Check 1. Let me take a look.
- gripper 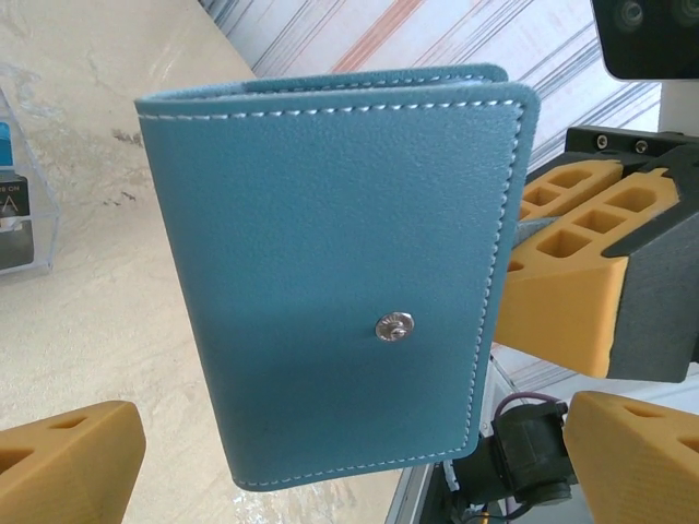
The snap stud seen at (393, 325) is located 22mm from the end effector's fingertips.
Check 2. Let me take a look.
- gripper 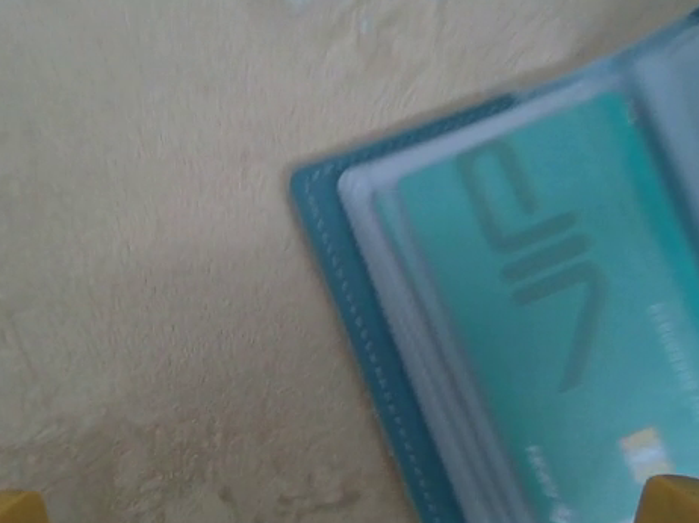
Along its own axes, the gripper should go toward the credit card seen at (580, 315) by 54mm right and 10mm up.
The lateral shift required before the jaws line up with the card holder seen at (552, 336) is 48mm right.
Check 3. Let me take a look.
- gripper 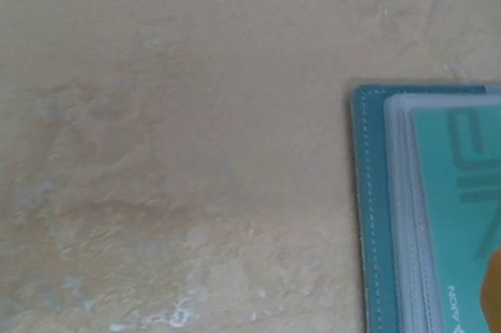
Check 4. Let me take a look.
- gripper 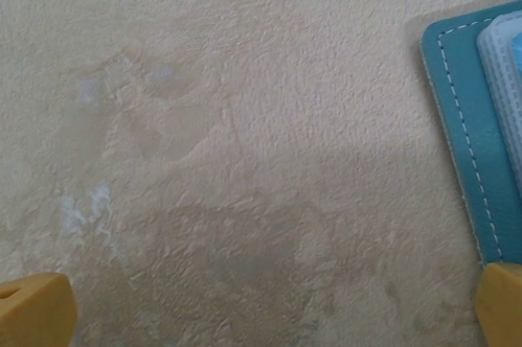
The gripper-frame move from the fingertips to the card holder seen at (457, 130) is 44mm right, 31mm up and 18mm forward.
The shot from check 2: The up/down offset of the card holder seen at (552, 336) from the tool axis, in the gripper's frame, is 7mm up.
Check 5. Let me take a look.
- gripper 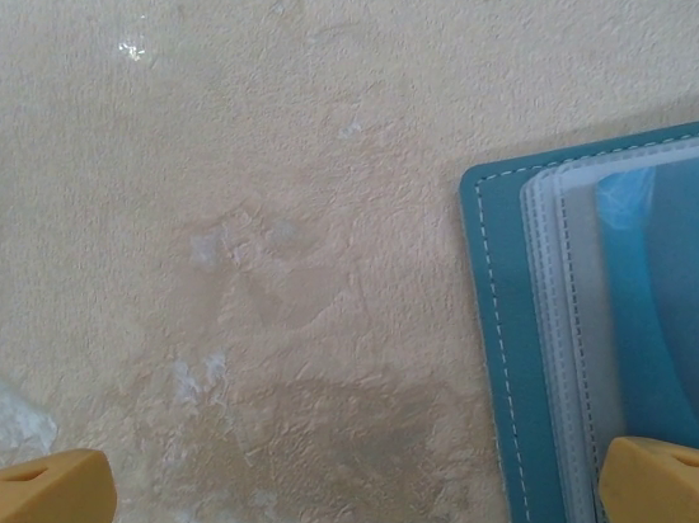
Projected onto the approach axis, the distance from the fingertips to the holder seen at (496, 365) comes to 17mm.
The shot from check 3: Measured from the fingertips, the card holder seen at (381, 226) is 105mm away.
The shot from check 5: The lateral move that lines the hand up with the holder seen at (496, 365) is 30mm right.
